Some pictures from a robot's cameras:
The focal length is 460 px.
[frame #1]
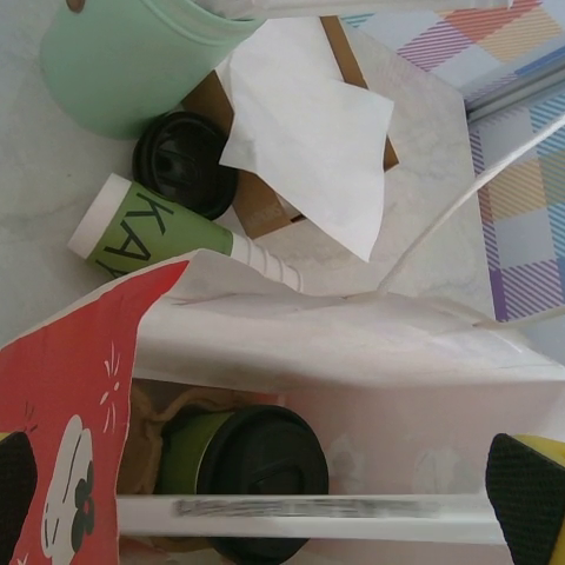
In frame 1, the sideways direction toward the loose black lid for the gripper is left.
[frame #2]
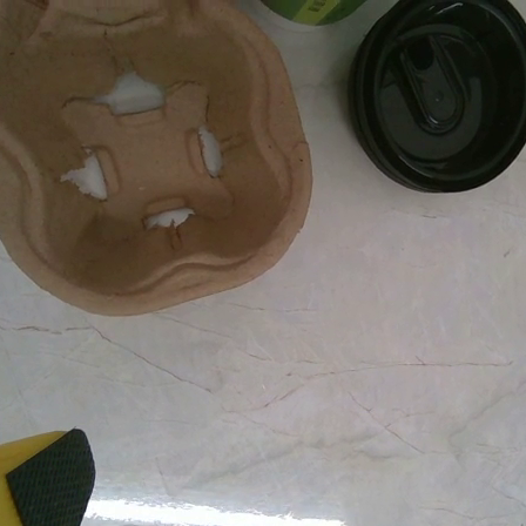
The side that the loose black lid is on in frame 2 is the right.
